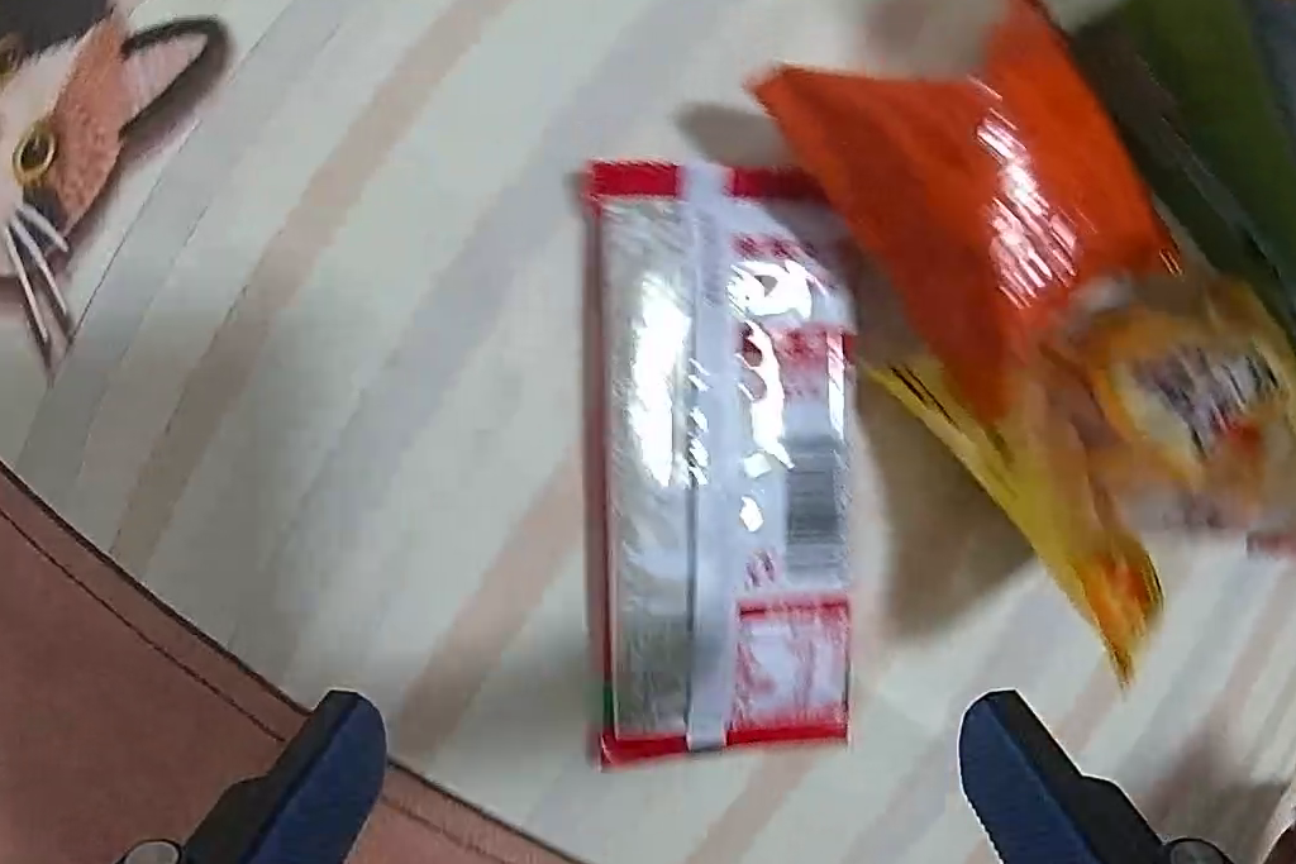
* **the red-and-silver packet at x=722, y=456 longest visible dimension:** 132 mm.
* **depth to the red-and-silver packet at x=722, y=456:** 167 mm.
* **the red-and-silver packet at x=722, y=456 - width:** 58 mm.
